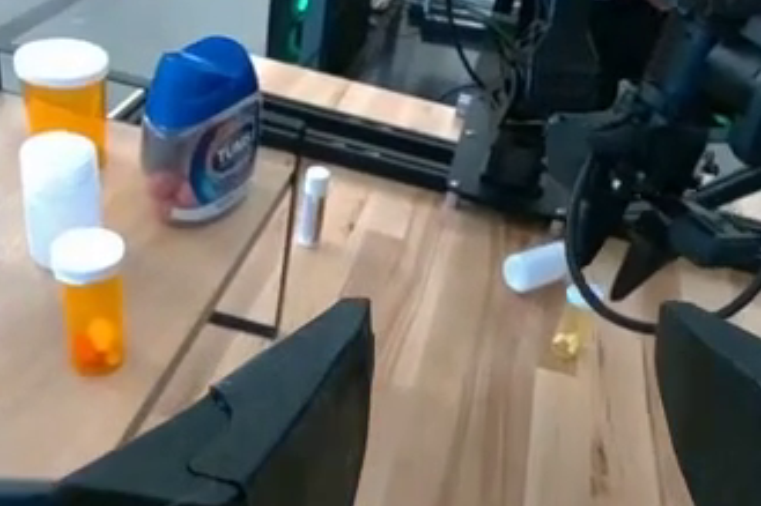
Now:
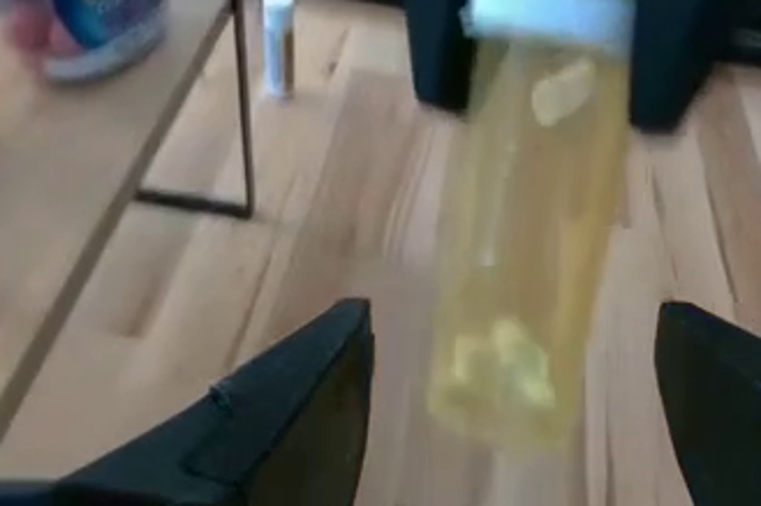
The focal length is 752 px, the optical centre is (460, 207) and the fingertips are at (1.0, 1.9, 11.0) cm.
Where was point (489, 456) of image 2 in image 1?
out of view
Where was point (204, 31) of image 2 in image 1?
[273, 197]
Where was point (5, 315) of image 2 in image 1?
[137, 368]
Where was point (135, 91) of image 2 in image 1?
[225, 232]
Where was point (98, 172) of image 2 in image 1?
[198, 284]
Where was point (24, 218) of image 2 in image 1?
[148, 308]
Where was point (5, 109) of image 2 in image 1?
[141, 237]
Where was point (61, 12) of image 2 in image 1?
[192, 180]
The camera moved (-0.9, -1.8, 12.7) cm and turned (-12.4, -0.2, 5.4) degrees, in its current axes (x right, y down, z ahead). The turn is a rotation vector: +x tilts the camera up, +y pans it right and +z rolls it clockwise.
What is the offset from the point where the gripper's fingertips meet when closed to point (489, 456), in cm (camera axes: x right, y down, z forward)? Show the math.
Match in image 1: out of view, so can't triangulate
Depth by eye ≈ 35.6 cm
Right of the camera = (x − centre x) × depth / focal length = (489 − 460) × 35.6 / 752 = 1.4 cm
Down from the camera = (y − centre y) × depth / focal length = (456 − 207) × 35.6 / 752 = 11.8 cm
Offset = (right, down, depth) − fingertips = (1.4, 11.8, 35.6) − (1.0, 1.9, 11.0) = (0.4, 9.9, 24.6) cm
Between the fingers? no
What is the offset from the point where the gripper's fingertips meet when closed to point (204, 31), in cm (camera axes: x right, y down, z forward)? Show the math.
Match in image 1: (273, 197)
Lens distortion: small
With the camera's turn undone = (273, 197) rotated by (12.4, 0.2, -5.4) degrees = (263, 50)
Parallax in x = 263 − 204 = 59 px
Pixels from centre = 263 − 460 = -197 px
Depth = (focal length × move right − pixels from centre × move ahead) / parallax = (752 × (-0.9) − (-197) × 12.7) / 59 = (-676.8 − (-2501.9)) / 59 = 1825.1 / 59 = 30.9 cm
Right of the camera = (x − centre x) × depth / focal length = (204 − 460) × 30.9 / 752 = -10.5 cm
Down from the camera = (y − centre y) × depth / focal length = (31 − 207) × 30.9 / 752 = -7.2 cm
Offset = (right, down, depth) − fingertips = (-10.5, -7.2, 30.9) − (1.0, 1.9, 11.0) = (-11.5, -9.1, 19.9) cm
Between the fingers? no
